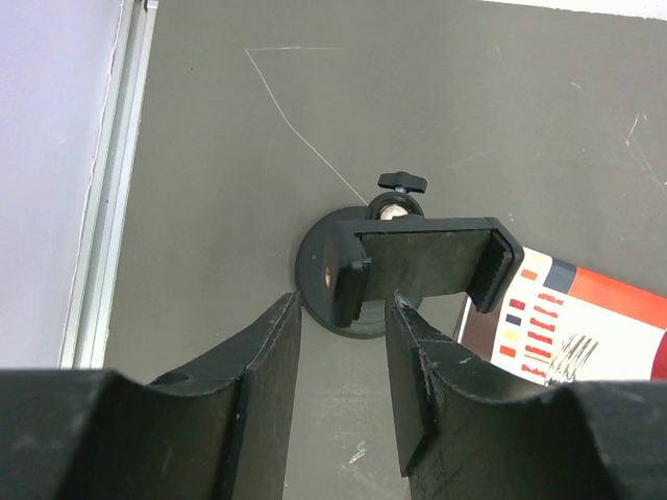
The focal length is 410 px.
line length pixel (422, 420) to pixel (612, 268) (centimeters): 38
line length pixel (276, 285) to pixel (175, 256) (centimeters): 9
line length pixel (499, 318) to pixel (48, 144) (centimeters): 41
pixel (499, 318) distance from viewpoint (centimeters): 35
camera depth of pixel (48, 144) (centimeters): 33
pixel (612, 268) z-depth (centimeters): 37
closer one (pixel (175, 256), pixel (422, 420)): pixel (422, 420)
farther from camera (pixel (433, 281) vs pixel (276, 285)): pixel (276, 285)
